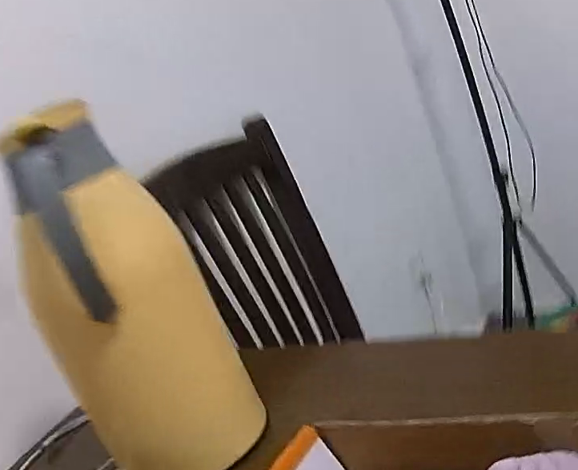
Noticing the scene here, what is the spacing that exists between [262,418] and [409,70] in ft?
4.791

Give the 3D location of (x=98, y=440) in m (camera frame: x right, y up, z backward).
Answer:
(-0.213, -0.214, -0.598)

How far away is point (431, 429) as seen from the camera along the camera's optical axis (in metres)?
0.292

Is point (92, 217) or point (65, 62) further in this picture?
point (65, 62)

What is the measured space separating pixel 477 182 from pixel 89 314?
1.566 meters

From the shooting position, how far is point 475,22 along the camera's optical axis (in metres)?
1.545

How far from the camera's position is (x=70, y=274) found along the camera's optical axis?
14.42 inches

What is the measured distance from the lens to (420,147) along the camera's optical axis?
170.0cm

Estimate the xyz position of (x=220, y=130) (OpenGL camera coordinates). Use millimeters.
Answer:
(-123, 190, -1051)

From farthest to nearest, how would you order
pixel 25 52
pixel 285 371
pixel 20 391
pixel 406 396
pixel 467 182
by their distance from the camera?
1. pixel 467 182
2. pixel 25 52
3. pixel 20 391
4. pixel 285 371
5. pixel 406 396

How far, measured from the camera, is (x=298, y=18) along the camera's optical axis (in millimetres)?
1303

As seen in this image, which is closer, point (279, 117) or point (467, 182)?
point (279, 117)

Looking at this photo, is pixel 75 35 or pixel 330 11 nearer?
pixel 75 35

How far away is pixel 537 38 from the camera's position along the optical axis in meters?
1.515

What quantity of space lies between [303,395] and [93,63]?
0.607 metres

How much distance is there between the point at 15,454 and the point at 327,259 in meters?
0.664

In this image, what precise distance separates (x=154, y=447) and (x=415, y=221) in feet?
4.211

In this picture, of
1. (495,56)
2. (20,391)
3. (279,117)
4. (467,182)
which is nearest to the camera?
(20,391)

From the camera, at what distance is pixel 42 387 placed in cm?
69.5

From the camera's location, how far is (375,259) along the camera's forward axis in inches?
55.27

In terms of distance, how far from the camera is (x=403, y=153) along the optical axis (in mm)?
1609

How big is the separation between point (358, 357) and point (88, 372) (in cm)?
25.2

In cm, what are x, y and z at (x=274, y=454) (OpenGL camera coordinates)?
(-1.3, -17.0, -44.2)
